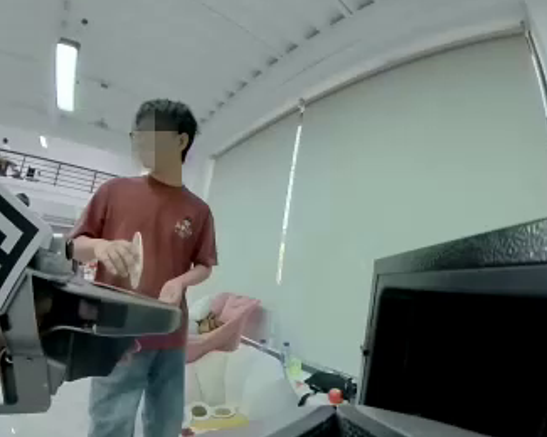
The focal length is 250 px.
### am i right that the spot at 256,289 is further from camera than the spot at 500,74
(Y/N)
Y.

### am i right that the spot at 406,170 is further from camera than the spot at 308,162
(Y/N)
N.

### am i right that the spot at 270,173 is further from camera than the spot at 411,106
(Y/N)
Y.

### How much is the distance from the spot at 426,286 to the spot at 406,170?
Close to 4.4 feet.

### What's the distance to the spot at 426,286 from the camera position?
It's about 0.5 feet away.

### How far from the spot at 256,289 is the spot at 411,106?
Around 5.8 feet.

